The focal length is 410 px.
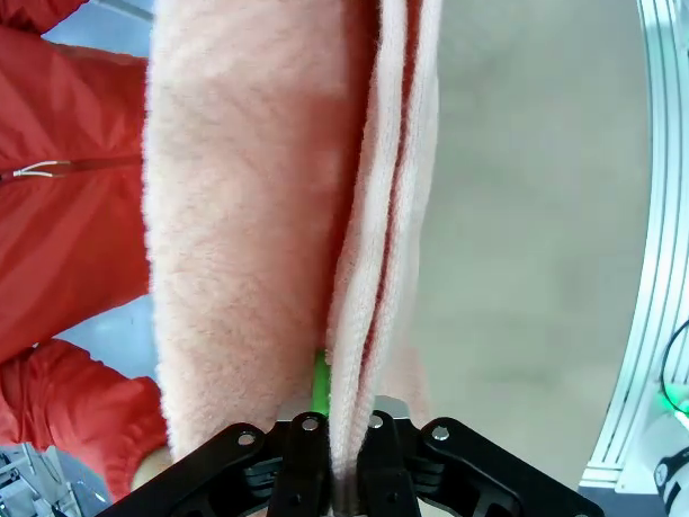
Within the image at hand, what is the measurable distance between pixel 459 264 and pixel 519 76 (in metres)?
0.27

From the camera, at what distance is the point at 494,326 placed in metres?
0.52

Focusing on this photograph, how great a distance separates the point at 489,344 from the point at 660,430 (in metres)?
0.43

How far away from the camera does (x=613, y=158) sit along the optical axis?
1.423 ft

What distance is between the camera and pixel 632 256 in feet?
1.44

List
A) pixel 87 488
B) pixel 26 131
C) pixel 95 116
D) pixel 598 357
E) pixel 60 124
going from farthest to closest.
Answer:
1. pixel 87 488
2. pixel 598 357
3. pixel 95 116
4. pixel 60 124
5. pixel 26 131

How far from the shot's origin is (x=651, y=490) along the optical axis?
0.55 meters

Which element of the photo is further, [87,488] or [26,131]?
[87,488]

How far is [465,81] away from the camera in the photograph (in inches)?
19.30

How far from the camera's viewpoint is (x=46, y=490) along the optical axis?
2.98 meters

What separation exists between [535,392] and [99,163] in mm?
631

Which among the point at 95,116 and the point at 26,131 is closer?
the point at 26,131

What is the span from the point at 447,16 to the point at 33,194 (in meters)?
0.56

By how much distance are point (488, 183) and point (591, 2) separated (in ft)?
1.02

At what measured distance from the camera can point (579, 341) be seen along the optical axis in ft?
1.56

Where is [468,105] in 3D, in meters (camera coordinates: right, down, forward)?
(0.163, -0.201, 0.494)

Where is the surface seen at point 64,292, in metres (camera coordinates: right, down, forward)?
(-0.324, 0.038, 0.395)

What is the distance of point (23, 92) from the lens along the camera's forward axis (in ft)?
0.97

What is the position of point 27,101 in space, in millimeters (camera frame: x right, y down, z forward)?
(-321, -160, 302)

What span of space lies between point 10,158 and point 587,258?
2.208 ft

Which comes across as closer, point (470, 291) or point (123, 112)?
point (123, 112)

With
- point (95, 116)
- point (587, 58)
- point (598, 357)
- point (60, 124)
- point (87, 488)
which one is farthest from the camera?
point (87, 488)

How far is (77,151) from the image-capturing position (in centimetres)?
37.3
